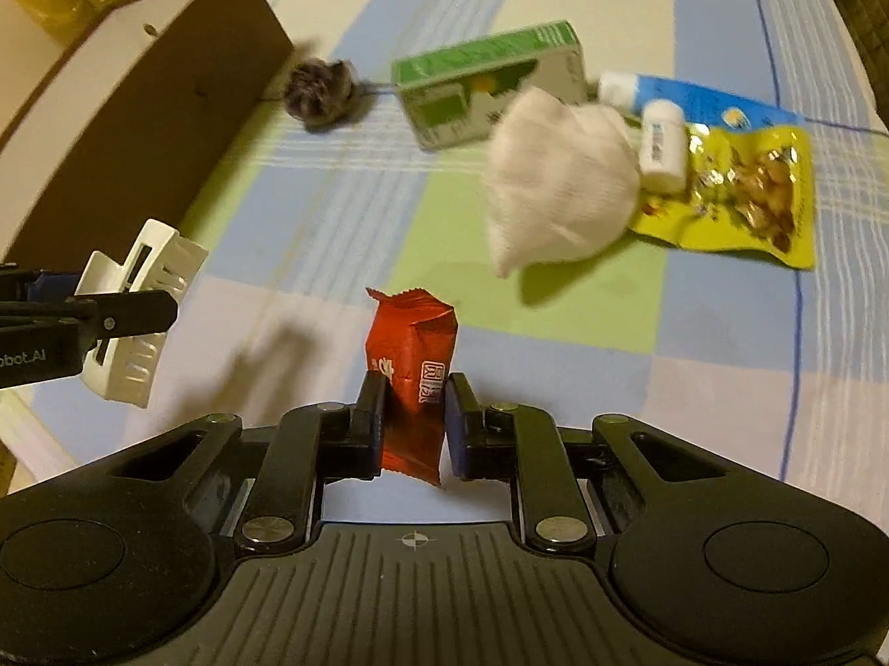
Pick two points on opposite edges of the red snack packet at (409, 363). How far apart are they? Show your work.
Real span: about 5.0 cm
Edges: (404, 474), (413, 289)
Span in the image = sqrt((413 - 404)^2 + (474 - 289)^2) = 185 px
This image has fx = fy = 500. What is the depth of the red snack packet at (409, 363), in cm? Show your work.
Distance = focal length * real span / span in the image = 500 * 5.0 / 185 = 13.5 cm
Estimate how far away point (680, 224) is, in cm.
22.4
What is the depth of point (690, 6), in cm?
30.2
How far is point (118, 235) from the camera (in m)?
0.308
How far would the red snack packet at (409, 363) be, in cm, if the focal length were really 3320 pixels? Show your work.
Distance = focal length * real span / span in the image = 3320 * 5.0 / 185 = 89.7 cm
